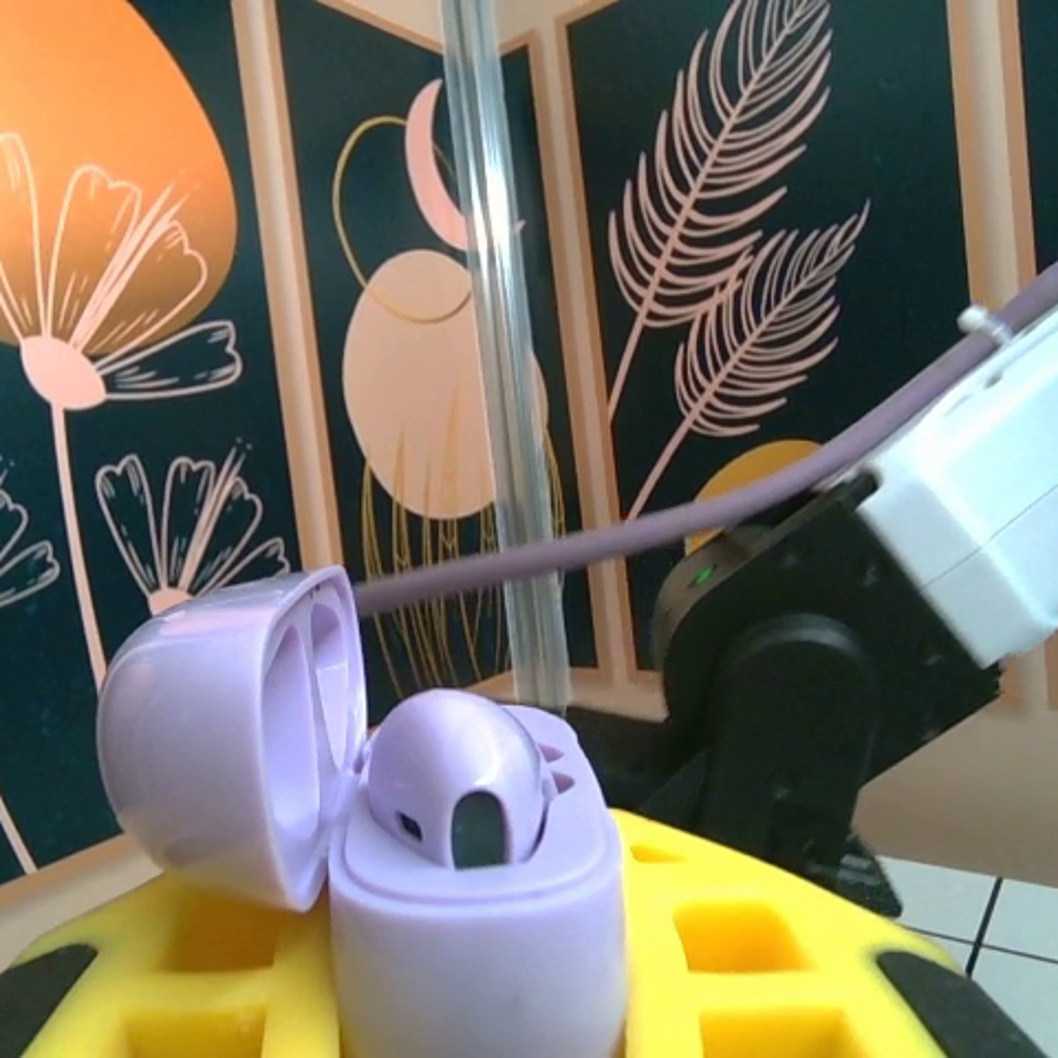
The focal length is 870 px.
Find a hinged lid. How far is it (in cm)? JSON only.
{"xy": [230, 726], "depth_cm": 6.1}
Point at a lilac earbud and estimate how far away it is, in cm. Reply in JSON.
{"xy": [461, 783], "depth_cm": 6.2}
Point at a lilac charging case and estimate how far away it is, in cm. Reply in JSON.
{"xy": [245, 776], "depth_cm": 6.0}
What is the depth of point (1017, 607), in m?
0.19
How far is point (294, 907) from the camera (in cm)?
6.4
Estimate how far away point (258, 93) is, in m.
0.67
